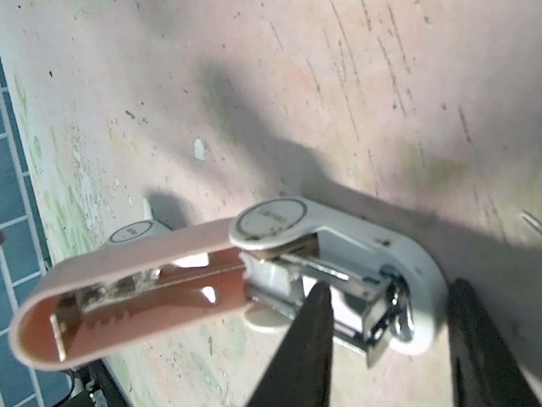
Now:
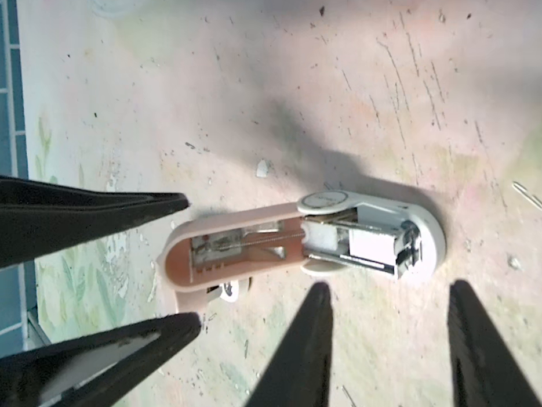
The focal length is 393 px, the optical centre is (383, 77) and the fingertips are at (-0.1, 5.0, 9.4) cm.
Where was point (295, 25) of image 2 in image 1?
out of view
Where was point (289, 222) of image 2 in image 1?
[220, 253]
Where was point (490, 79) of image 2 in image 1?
[483, 36]
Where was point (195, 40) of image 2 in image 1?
out of view
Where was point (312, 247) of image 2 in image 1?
[257, 285]
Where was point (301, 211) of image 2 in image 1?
[233, 242]
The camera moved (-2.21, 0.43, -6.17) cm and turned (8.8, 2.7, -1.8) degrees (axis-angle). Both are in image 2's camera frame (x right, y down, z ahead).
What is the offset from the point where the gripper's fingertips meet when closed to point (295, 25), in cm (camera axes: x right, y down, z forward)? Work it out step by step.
In image 1: out of view, so can't triangulate
Depth by eye ≈ 20.3 cm
Right of the camera ≈ -4.6 cm
Down from the camera ≈ -2.5 cm
From the fingertips = (right, down, depth) - fingertips = (-4.6, -2.5, 20.3) - (-0.1, 5.0, 9.4) = (-4.5, -7.5, 10.9) cm
Is that point where the fingertips would close? no
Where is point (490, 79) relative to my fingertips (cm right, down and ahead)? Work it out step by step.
In image 1: (483, 36)
Lens distortion: small
Without the rotation = (483, 36) rotated by (-8.8, -2.7, 1.8) degrees = (463, 99)
Disparity in x = 463 - 490 = -27 px
Pixels from centre = 463 - 383 = 80 px
Depth = (focal length * move right - pixels from centre * move ahead) / disparity = (393 * (-2.21) - 80 * (-6.17)) / (-27) = (-868.53 - (-493.6)) / (-27) = -374.93 / (-27) = 13.9 cm
Right of the camera = (x - centre x) * depth / focal length = (490 - 383) * 13.9 / 393 = 3.8 cm
Down from the camera = (y - centre y) * depth / focal length = (79 - 77) * 13.9 / 393 = 0.1 cm
From the fingertips = (right, down, depth) - fingertips = (3.8, 0.1, 13.9) - (-0.1, 5.0, 9.4) = (3.9, -4.9, 4.5) cm
Is that point where the fingertips would close? no
